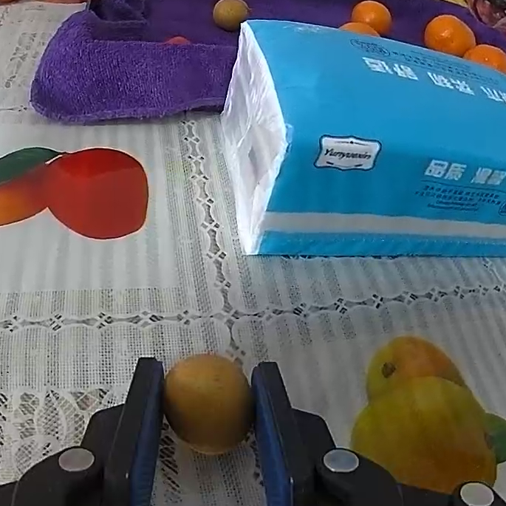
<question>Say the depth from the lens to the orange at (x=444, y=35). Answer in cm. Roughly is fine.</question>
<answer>29 centimeters</answer>
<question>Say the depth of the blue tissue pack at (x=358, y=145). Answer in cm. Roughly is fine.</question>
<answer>12 centimeters</answer>
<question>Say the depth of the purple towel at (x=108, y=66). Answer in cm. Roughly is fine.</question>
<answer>18 centimeters</answer>
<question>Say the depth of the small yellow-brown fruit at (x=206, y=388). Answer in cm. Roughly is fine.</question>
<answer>11 centimeters</answer>
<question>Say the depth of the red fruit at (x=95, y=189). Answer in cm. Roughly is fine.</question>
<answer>18 centimeters</answer>
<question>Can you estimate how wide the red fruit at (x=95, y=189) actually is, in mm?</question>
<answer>41 millimeters</answer>
